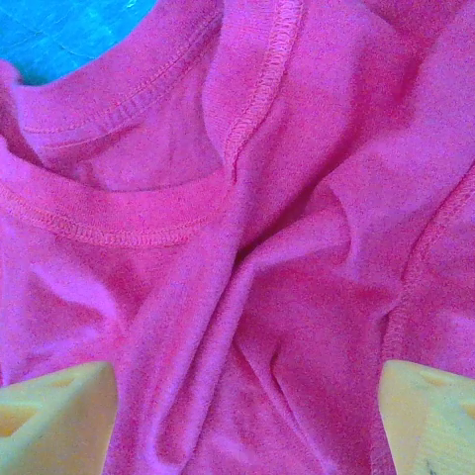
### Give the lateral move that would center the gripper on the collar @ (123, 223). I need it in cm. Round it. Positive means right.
-6

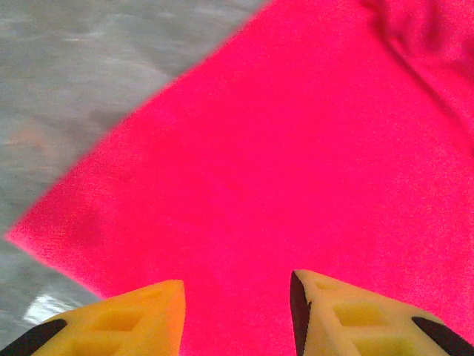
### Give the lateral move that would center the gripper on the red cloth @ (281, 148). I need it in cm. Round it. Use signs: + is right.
+3

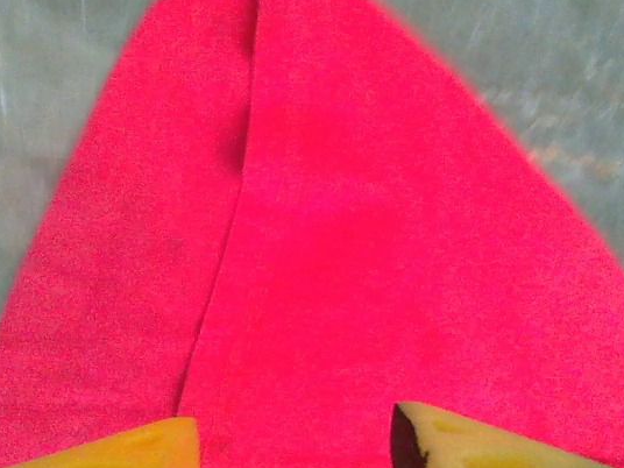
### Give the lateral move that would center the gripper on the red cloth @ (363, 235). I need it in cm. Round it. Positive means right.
+3

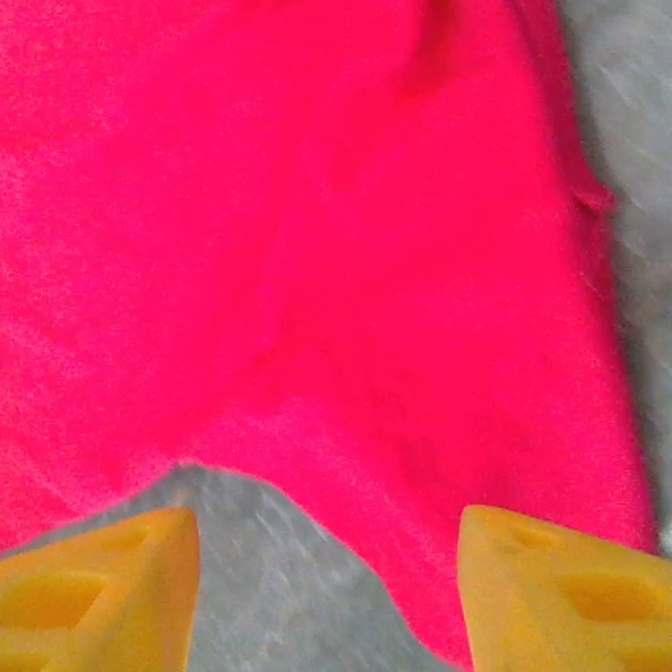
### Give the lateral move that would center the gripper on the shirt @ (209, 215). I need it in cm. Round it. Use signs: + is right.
-5

